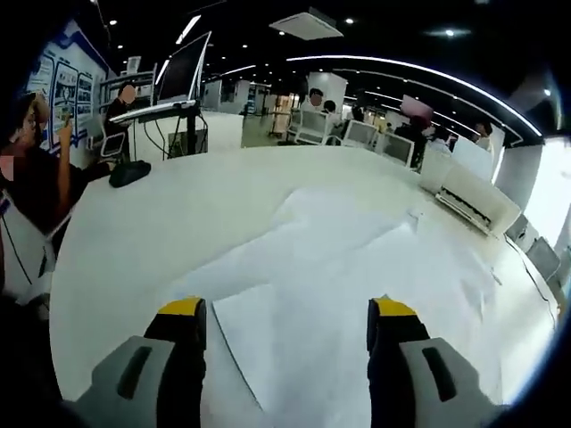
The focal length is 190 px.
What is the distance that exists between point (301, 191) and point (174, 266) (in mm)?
234

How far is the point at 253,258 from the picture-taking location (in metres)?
0.178

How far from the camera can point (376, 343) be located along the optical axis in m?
0.070

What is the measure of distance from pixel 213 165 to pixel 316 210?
0.246 m

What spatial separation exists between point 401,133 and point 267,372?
2552 millimetres

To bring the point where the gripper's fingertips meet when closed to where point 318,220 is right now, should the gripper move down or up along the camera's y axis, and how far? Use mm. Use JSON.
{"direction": "up", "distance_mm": 50}

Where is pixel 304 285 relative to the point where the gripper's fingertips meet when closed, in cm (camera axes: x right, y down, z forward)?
(0.5, 0.5, 3.0)

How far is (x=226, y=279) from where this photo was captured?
151 mm

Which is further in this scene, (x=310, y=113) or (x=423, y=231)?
(x=310, y=113)

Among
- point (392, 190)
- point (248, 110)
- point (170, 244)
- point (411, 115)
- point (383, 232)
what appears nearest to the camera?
point (170, 244)

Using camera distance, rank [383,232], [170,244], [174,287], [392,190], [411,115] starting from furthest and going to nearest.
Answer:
[411,115] → [392,190] → [383,232] → [170,244] → [174,287]

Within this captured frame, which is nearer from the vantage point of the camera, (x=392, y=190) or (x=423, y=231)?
(x=423, y=231)

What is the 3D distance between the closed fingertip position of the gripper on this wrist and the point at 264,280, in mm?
42

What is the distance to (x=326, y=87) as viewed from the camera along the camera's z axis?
4699 mm

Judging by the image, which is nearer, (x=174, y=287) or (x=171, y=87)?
(x=174, y=287)

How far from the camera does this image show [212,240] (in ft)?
0.622

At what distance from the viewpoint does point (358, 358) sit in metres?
0.101

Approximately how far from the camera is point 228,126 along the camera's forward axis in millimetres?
1623

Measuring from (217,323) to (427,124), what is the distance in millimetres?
3232

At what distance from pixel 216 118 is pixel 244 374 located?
1851 millimetres

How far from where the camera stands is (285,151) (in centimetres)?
55.0

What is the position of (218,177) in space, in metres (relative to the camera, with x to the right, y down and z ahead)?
(-0.123, -0.071, 0.322)

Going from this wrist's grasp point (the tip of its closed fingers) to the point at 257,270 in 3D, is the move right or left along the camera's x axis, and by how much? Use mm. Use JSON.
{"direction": "left", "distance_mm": 37}

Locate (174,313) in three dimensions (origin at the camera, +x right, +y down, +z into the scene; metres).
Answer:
(-0.059, 0.051, 0.077)

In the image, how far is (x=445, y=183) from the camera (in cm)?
45.2

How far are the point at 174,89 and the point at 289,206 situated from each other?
1.976 feet

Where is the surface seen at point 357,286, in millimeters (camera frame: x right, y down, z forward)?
(68, 67, 162)
